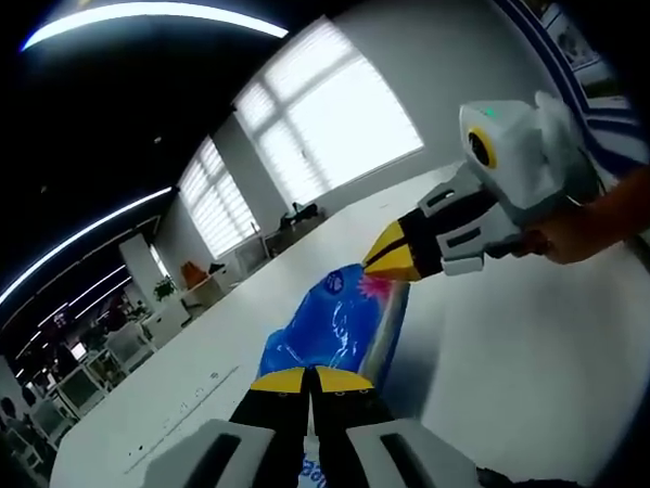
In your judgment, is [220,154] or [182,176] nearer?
[220,154]

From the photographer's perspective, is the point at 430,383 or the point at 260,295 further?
the point at 260,295

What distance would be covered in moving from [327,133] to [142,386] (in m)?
2.446

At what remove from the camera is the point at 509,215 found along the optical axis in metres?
0.117

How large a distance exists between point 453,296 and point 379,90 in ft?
7.150

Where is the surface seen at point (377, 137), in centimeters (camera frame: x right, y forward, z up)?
(50.0, 198.6, 102.3)

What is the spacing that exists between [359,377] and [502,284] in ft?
0.692

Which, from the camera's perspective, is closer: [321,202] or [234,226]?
[321,202]

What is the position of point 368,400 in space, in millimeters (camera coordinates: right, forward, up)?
(17, 72, -59)

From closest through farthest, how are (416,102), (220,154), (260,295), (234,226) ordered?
(260,295)
(416,102)
(220,154)
(234,226)

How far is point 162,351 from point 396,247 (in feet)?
2.786

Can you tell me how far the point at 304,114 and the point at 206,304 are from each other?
8.636ft

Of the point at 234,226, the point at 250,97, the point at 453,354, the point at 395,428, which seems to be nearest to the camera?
the point at 395,428

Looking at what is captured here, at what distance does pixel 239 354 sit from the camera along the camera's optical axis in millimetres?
357

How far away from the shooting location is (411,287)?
0.978ft

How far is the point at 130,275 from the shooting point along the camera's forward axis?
371.1 cm

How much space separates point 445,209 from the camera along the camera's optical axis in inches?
6.34

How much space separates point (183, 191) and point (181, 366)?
453.5cm

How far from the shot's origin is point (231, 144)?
2.858 m

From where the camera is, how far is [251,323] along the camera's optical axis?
0.474 m

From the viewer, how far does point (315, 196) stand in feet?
8.492

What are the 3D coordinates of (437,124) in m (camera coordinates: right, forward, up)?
(0.977, 1.614, 1.048)

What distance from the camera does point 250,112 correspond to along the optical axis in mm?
2540
